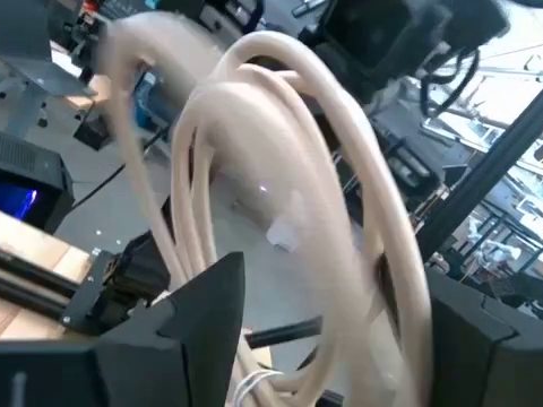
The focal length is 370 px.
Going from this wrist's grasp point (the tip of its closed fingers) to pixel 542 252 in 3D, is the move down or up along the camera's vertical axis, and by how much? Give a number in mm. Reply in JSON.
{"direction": "down", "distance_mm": 551}

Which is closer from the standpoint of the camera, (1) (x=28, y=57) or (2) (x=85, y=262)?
(2) (x=85, y=262)

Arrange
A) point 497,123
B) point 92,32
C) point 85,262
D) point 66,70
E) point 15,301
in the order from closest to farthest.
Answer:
point 15,301
point 85,262
point 66,70
point 92,32
point 497,123

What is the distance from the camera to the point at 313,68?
89 millimetres

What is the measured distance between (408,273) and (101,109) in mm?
1996

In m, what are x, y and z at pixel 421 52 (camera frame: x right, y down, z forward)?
(0.085, -0.086, 0.205)

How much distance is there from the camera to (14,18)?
1543 millimetres

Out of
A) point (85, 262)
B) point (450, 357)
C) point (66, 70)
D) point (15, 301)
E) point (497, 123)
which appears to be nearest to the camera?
point (450, 357)

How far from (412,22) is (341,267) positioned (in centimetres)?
16.5

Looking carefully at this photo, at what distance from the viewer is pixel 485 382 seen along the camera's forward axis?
60 millimetres

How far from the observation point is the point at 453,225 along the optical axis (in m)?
0.581

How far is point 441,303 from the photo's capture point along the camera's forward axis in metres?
0.073

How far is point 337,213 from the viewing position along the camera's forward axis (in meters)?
0.081

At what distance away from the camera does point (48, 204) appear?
1181 mm

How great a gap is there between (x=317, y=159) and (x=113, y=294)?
56.7 centimetres

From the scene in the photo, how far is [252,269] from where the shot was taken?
10.395 feet

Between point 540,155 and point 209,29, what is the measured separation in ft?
17.129

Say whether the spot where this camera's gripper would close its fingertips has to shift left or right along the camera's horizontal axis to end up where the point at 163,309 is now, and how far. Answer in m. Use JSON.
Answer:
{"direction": "left", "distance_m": 0.034}

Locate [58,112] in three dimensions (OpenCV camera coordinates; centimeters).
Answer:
(-192.3, -82.2, 334.8)

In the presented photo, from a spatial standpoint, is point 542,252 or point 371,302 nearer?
point 371,302

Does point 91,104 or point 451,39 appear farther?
point 91,104

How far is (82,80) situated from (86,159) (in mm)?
1311

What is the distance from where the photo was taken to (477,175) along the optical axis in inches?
22.16

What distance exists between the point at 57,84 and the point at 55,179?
24.01 inches

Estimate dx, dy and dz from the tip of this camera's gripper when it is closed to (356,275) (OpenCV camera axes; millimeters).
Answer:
(5, -4, -29)

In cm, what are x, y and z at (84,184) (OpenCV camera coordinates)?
(-134.2, -13.4, 266.1)

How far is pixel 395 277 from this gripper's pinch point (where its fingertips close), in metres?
0.035
